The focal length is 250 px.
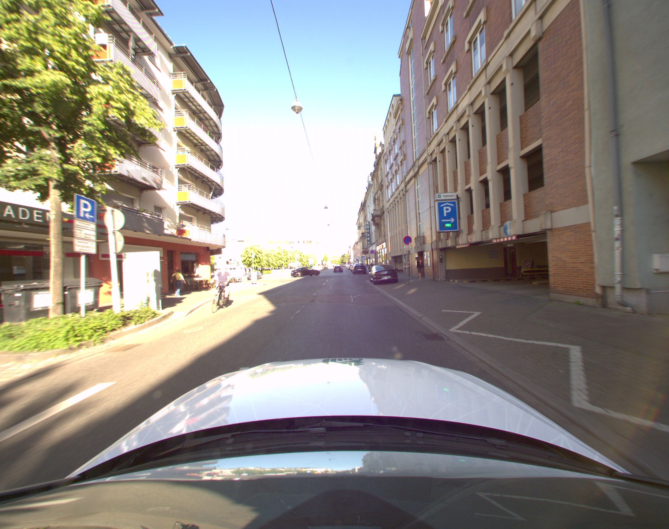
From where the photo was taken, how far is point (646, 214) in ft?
17.6

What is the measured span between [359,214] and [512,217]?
69812 millimetres

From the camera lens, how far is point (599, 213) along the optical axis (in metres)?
5.98

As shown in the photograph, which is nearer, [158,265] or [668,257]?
[668,257]

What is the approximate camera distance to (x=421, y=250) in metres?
19.2

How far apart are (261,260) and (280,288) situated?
3921 centimetres

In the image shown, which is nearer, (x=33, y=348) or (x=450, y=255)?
(x=33, y=348)

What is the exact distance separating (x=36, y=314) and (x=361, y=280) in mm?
19822

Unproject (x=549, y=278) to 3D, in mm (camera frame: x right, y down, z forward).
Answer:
(6446, 468, 7653)

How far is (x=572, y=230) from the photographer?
6877 mm

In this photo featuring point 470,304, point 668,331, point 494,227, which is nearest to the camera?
point 668,331

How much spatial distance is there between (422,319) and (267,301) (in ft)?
24.2

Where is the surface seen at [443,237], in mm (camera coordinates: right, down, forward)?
(6447, -1543, 15415)

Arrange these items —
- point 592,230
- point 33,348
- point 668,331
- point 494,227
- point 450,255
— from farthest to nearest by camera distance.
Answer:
point 450,255 → point 494,227 → point 592,230 → point 33,348 → point 668,331

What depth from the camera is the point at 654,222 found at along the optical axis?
5.33 m

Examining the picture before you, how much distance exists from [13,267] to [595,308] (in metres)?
24.6

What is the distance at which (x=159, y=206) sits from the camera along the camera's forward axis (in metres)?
17.4

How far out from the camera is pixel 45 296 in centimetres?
809

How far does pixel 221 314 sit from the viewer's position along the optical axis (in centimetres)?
924

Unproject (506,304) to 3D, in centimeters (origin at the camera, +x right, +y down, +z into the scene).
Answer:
(512, 125, 766)

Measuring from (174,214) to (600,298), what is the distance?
75.6 ft

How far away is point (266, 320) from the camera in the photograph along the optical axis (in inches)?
284

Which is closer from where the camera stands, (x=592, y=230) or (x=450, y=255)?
(x=592, y=230)
